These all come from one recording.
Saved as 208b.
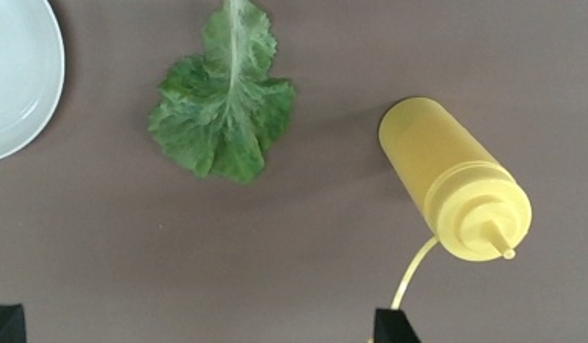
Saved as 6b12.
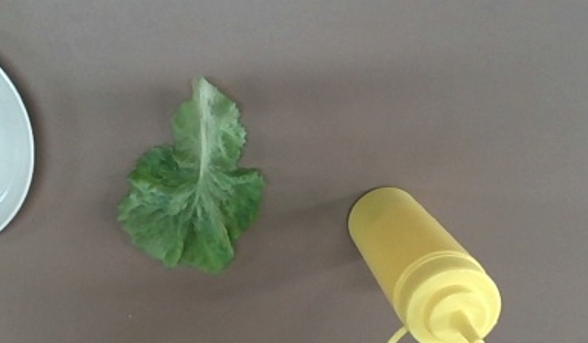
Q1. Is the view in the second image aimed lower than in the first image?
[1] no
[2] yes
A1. 1

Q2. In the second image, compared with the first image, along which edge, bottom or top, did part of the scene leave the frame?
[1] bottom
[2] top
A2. 1

